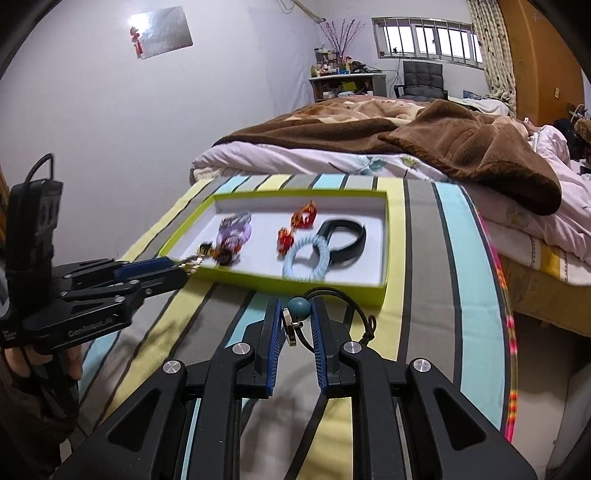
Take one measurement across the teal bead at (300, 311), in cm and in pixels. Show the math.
Actual size: about 1.3 cm
Endpoints: (294, 297), (304, 319)
Apparent size = sqrt((304 - 294)^2 + (319 - 297)^2) = 24 px
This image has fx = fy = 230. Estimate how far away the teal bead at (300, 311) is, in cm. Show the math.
Depth = focal length * actual size / apparent size = 230 * 1.3 / 24 = 12.5 cm
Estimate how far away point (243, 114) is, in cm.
153.2
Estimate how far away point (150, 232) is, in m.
0.387
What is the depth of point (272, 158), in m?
0.629
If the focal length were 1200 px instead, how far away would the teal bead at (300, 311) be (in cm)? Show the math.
Depth = focal length * actual size / apparent size = 1200 * 1.3 / 24 = 65.0 cm
